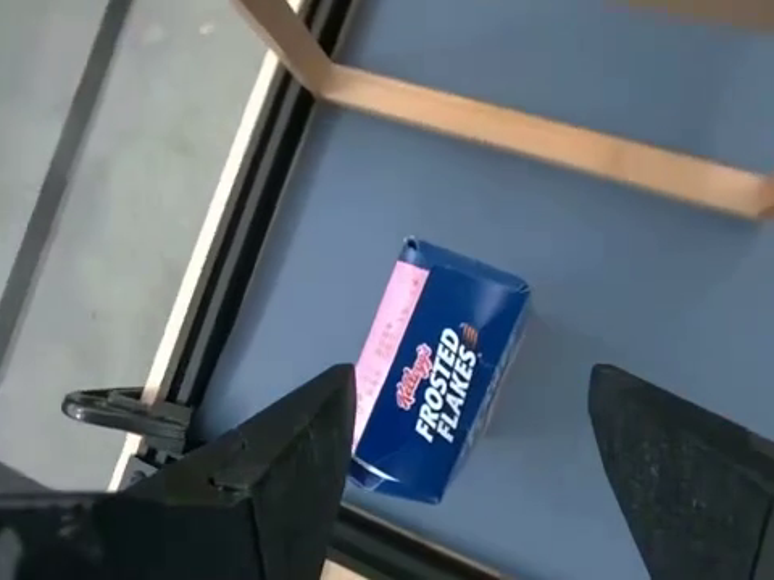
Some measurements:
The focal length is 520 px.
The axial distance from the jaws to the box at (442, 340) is 5 cm.
